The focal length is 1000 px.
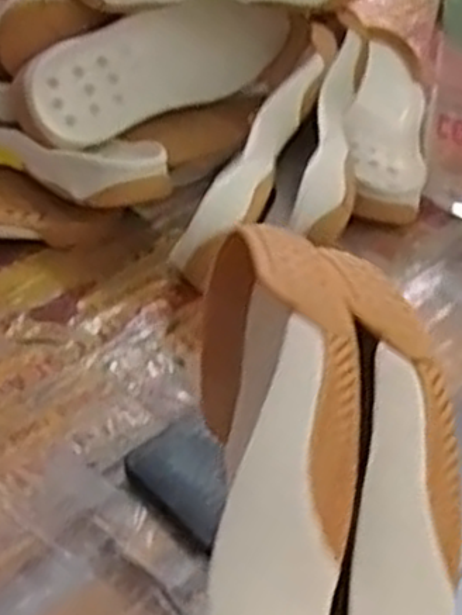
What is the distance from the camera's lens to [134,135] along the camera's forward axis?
29.90 inches

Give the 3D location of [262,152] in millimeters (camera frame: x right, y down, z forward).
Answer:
(22, -108, 691)

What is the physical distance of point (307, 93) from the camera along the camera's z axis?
2.371 feet

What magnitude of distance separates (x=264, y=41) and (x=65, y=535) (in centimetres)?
45.4

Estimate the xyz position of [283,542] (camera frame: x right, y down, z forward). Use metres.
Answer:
(0.012, 0.052, 0.232)

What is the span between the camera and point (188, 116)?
2.506 ft

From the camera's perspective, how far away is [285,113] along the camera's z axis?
0.713 metres

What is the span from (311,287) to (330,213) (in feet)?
1.295

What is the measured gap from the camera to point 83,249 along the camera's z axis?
73.1 cm

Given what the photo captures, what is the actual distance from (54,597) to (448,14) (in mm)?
452

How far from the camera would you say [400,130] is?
2.738ft

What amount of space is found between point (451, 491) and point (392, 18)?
2.843 ft

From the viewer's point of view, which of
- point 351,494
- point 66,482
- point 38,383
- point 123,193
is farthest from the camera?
point 123,193

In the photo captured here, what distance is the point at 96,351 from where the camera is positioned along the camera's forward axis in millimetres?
657

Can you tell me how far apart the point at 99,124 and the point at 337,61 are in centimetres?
18.9

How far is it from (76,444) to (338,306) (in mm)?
350

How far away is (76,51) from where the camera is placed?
2.446ft

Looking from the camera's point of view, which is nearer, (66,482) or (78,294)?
(66,482)

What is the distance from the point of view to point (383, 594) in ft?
0.786

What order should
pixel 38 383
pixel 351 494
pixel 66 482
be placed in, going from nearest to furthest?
pixel 351 494, pixel 66 482, pixel 38 383

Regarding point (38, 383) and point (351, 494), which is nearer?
point (351, 494)

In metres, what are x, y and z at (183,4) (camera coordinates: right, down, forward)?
(-0.037, -0.242, 0.779)
